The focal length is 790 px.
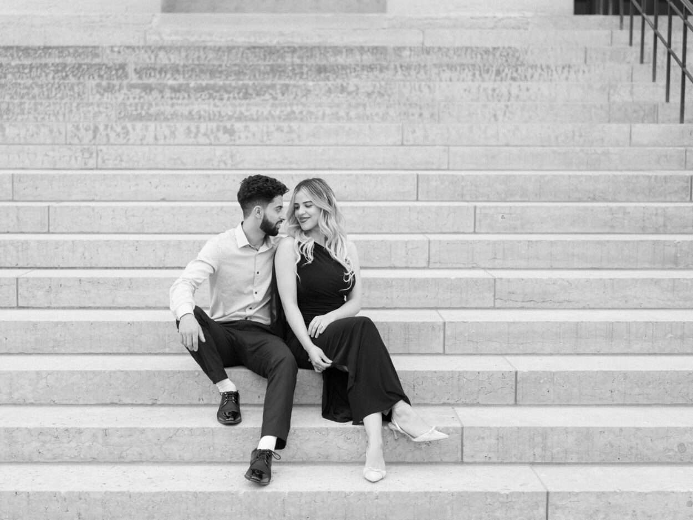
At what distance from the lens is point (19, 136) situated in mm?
6234

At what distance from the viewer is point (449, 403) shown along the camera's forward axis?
419 cm

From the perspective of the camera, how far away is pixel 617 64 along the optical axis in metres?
7.41

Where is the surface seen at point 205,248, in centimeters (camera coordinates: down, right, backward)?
(-6, -73, -409)

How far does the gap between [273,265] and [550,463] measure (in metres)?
1.73

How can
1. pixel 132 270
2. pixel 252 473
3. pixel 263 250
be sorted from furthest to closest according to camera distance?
pixel 132 270 → pixel 263 250 → pixel 252 473

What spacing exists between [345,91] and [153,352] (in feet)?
11.4

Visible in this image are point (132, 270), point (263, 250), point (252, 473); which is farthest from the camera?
point (132, 270)

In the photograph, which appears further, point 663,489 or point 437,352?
point 437,352

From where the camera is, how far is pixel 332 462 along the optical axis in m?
3.85

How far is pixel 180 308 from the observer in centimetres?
380

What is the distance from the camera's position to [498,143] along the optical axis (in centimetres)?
634

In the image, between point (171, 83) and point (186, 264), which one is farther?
point (171, 83)

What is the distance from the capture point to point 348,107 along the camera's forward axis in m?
6.84

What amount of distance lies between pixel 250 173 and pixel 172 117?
128cm

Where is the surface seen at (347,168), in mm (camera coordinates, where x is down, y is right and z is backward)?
(-702, 6, -6043)

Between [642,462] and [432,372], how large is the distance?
1.12 metres

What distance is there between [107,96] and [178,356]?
342cm

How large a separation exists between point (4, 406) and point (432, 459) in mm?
2237

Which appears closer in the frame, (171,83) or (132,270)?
(132,270)

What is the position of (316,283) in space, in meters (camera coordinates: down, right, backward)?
(0.12, -0.16, -4.14)

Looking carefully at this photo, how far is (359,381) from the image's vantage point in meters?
3.81

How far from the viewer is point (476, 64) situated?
7.48 m
